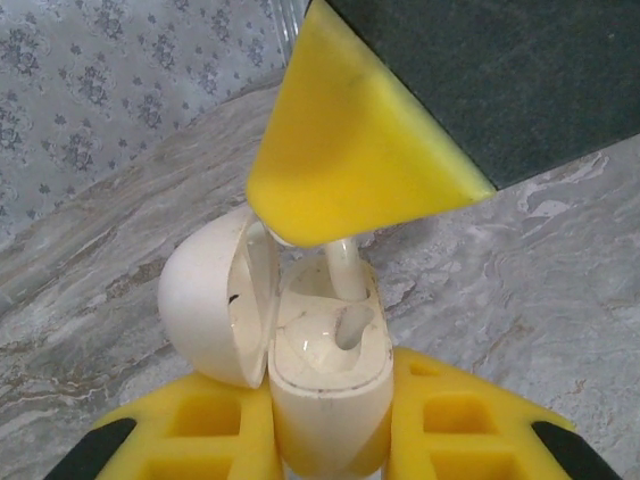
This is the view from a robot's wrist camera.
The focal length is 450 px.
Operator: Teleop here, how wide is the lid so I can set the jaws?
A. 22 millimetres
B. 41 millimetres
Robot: A
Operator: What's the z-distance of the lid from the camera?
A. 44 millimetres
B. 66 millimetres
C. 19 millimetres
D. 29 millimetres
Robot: B
